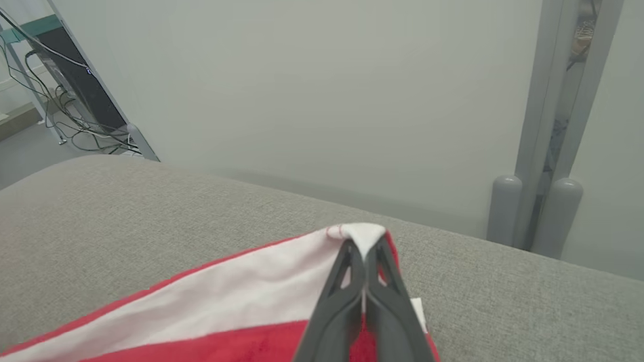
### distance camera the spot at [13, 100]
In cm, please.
228.2 centimetres

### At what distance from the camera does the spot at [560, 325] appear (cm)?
14.2 centimetres

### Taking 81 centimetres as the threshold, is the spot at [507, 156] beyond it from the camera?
no

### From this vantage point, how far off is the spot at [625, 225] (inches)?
14.8 inches

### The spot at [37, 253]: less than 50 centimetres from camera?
yes

